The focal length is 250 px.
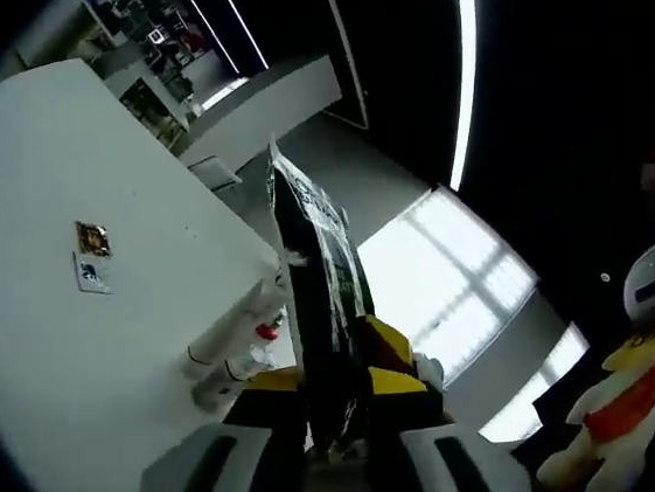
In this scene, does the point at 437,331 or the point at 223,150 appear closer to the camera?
the point at 437,331

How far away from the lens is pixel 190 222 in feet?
2.176

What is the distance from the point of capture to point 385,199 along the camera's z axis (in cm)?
293.8

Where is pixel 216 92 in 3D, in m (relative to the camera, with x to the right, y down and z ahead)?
(-2.727, -3.755, 4.744)

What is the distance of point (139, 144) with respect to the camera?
1.970 ft

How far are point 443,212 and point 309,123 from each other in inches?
102.97

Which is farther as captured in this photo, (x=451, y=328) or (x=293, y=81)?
(x=293, y=81)

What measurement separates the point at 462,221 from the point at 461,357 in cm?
154.5

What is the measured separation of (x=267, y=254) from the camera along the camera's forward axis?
1425 millimetres

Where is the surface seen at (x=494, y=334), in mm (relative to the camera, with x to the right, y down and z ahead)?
(1746, 913, 2028)

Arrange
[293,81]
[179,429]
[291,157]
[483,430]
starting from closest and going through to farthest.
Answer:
[179,429] < [483,430] < [293,81] < [291,157]

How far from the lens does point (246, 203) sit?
3392 millimetres

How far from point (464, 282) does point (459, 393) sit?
1181mm

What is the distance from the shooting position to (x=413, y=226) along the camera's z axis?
9.004 ft

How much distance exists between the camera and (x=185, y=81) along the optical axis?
2.836 meters

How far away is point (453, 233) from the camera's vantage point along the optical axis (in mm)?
2588

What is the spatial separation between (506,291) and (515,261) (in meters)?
0.398
